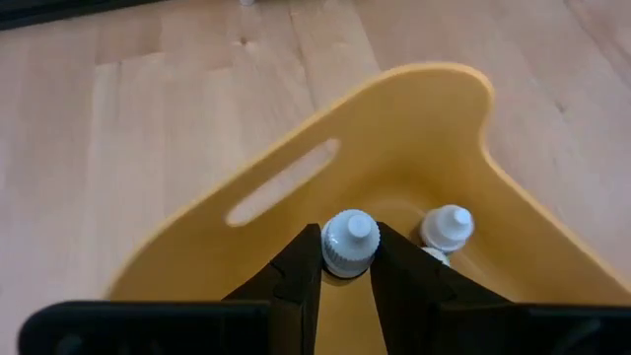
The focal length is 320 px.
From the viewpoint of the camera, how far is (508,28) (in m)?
0.203

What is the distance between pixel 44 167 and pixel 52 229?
0.122 feet

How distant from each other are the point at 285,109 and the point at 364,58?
0.060 metres

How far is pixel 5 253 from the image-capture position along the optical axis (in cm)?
15.3

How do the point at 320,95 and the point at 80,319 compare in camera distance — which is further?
the point at 320,95

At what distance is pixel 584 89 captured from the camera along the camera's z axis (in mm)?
184

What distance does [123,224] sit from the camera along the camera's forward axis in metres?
0.158

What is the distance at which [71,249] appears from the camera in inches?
6.05

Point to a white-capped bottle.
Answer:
(349,240)

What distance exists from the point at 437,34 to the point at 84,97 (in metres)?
0.219

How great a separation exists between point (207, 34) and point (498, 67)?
0.599ft

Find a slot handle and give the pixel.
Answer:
(283,181)

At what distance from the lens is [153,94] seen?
18.8 centimetres

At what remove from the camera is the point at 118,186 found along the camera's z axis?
0.166 metres

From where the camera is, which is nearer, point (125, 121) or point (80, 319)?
point (80, 319)

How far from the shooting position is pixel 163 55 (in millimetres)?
198

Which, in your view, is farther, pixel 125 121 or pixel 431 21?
pixel 431 21

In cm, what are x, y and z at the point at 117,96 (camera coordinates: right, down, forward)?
(-11.9, -5.0, 18.7)

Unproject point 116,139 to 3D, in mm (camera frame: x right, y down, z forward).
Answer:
(-112, -23, 176)
